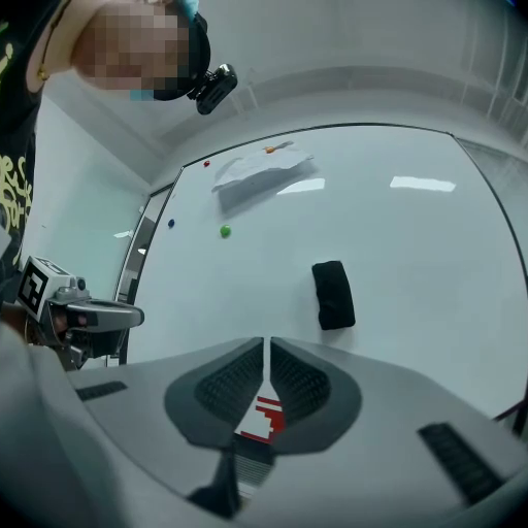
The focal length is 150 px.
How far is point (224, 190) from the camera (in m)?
0.47
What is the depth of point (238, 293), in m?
0.33
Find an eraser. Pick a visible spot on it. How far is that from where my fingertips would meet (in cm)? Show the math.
Where the fingertips would meet: pixel (253, 336), depth ≈ 10.7 cm
Eraser: pixel (333, 294), depth ≈ 23.2 cm
Ahead = object depth - fingertip depth = 23.2 - 10.7 = 12.5 cm
Right of the fingertips ≈ 11.9 cm
Down from the fingertips ≈ -0.3 cm
Straight-line distance = sqrt(ahead^2 + right^2 + down^2) = sqrt(12.5^2 + 11.9^2 + (-0.3)^2) = 17.3 cm
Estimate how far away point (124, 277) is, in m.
1.33
